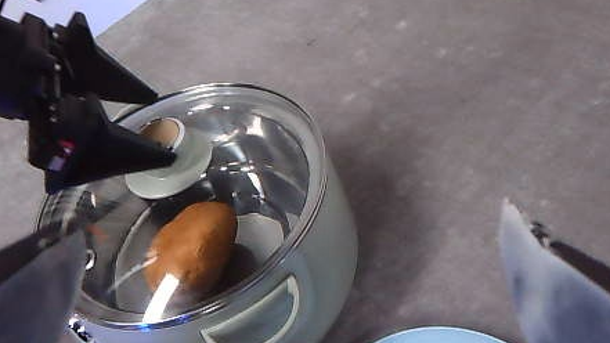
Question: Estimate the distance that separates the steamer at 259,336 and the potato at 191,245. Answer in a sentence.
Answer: It's about 96 millimetres.

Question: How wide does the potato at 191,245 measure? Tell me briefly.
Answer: 64 millimetres or so.

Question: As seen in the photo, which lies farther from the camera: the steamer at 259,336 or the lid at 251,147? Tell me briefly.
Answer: the lid

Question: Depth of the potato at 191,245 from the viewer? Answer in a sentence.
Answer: Its depth is about 493 millimetres.

